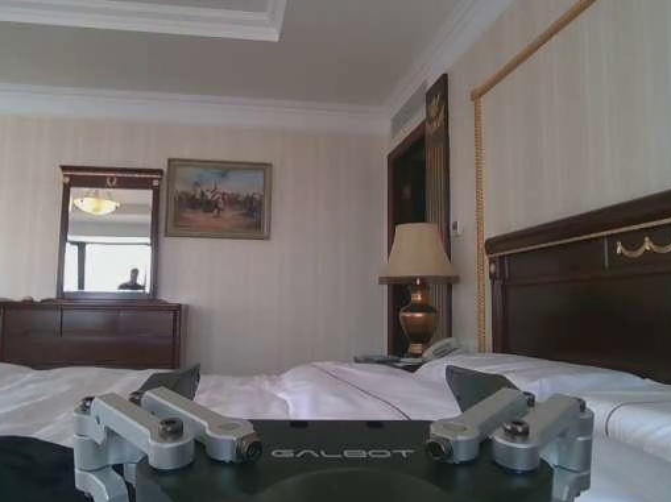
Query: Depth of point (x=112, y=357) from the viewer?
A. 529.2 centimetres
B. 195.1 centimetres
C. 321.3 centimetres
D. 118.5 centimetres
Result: C.
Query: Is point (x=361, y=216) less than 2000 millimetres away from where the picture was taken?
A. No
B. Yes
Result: A.
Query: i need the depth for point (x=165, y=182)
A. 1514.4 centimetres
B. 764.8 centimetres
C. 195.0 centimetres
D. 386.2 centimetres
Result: D.
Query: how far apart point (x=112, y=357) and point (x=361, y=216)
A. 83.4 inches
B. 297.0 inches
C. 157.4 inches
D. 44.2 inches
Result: A.
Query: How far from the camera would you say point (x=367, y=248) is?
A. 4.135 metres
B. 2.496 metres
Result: A.
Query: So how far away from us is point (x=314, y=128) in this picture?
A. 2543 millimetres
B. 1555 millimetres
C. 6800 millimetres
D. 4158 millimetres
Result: D.
